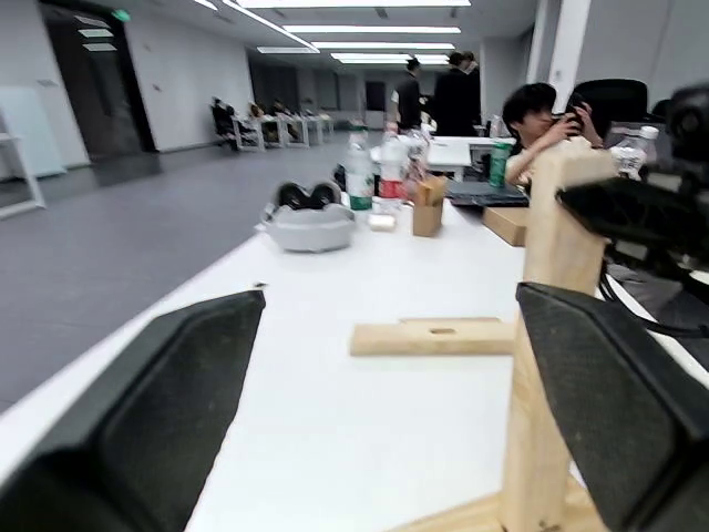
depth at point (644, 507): 5.3 cm
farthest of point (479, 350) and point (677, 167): point (479, 350)
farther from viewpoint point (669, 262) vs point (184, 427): point (669, 262)
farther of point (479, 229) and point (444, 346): point (479, 229)
